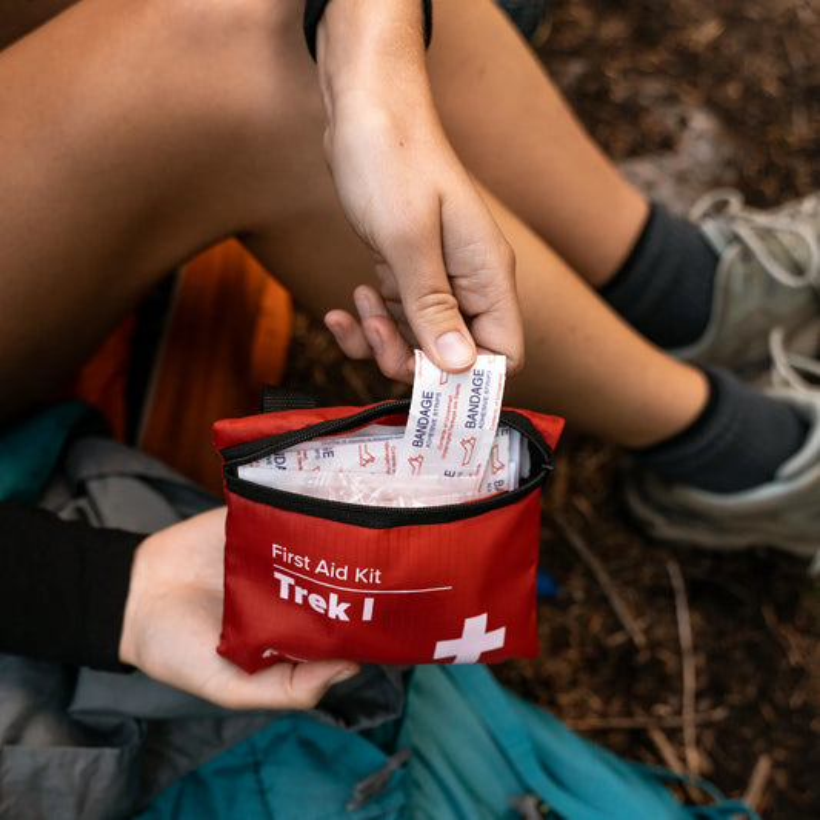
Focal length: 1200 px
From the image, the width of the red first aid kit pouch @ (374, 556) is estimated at 0.117 metres.
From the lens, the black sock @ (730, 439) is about 0.644 metres away.
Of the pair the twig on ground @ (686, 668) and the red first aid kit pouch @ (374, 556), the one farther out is the twig on ground.
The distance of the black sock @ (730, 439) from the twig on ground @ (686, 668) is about 0.173 metres.
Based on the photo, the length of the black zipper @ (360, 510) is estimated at 0.119 metres.
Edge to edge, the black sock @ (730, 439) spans 0.086 metres.
